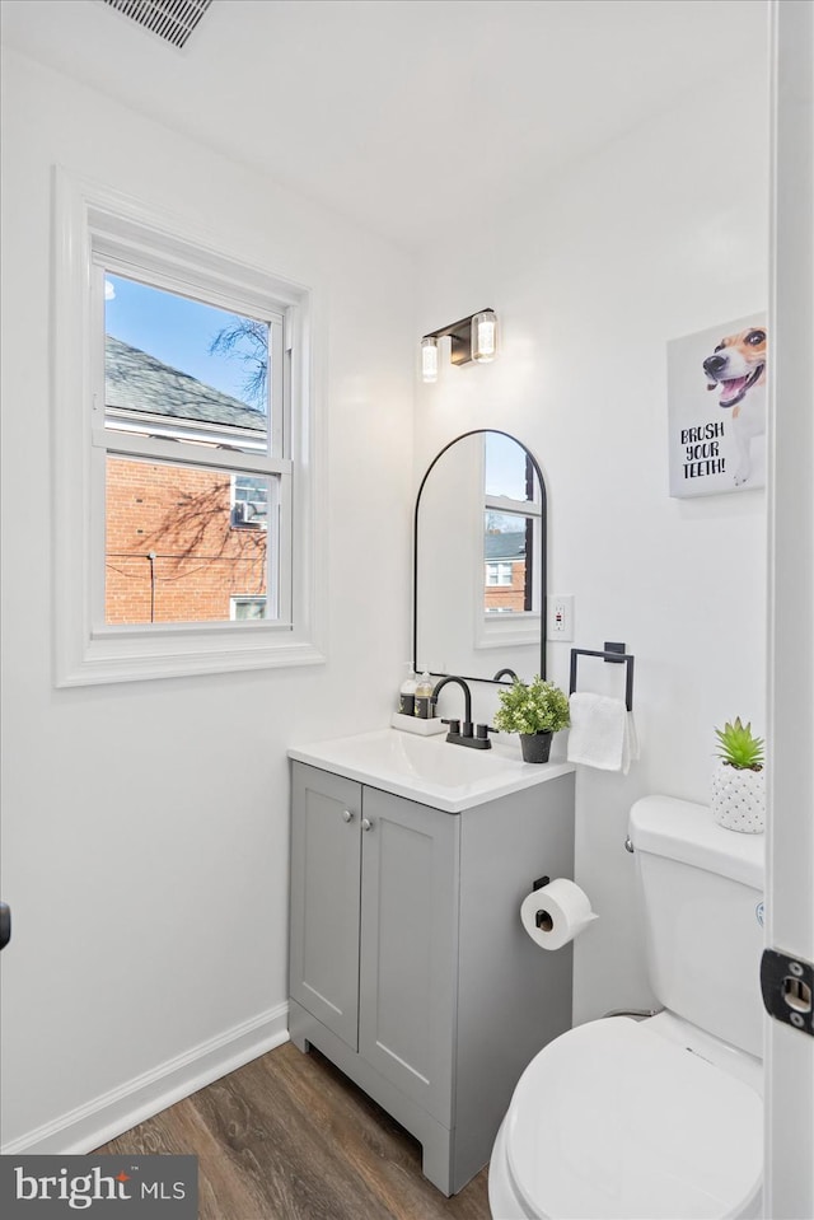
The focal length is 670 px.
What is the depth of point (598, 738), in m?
1.713
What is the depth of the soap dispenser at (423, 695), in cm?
222.3
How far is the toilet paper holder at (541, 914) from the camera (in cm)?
165.1
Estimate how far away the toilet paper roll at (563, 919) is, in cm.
161.6
